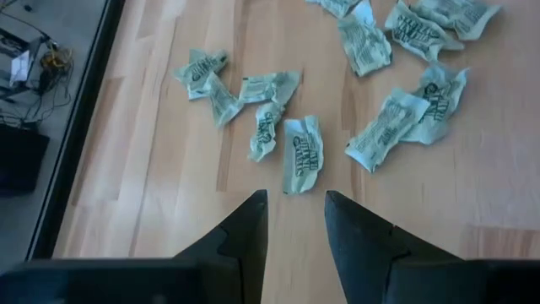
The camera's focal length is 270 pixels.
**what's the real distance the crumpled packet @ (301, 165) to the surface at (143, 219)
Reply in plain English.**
Looks like 0.170 m.

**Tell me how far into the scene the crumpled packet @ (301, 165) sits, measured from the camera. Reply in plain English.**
About 0.203 m.

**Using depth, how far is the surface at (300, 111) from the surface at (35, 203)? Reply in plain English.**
Straight line: 2.436 m.

